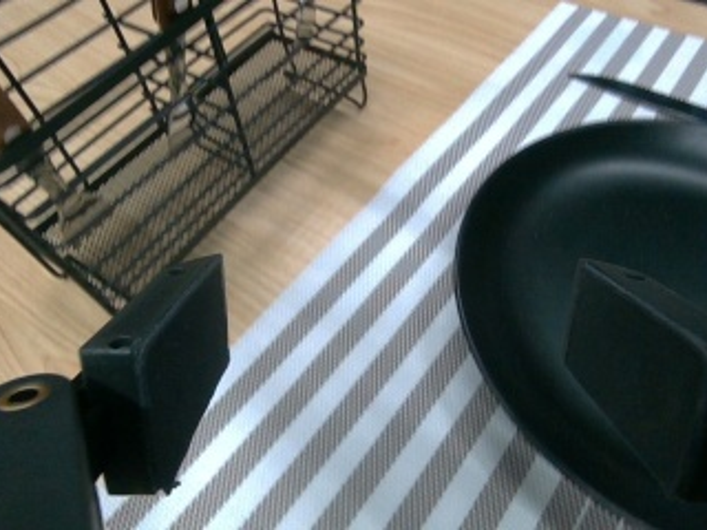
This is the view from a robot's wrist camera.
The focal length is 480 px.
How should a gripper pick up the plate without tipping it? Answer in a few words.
Grip the rim and keep it level.
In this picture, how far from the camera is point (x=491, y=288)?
0.223m
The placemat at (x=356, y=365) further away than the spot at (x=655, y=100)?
No
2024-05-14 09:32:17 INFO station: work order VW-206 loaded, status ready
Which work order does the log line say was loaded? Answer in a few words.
Work order VW-206
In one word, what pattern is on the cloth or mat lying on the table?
Stripes
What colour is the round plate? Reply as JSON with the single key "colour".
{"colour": "black"}
